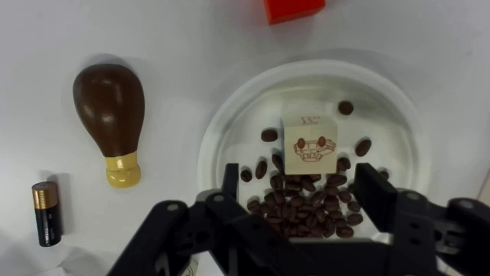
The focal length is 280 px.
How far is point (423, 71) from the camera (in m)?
0.172
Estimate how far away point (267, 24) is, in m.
0.170
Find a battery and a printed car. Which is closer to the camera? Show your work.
Battery: at (47, 215), depth ≈ 20.6 cm
Printed car: at (311, 149), depth ≈ 15.8 cm
Depths: 15.8 < 20.6
Closer: printed car
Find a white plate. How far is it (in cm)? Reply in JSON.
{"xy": [208, 145], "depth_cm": 18.6}
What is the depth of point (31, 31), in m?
0.181
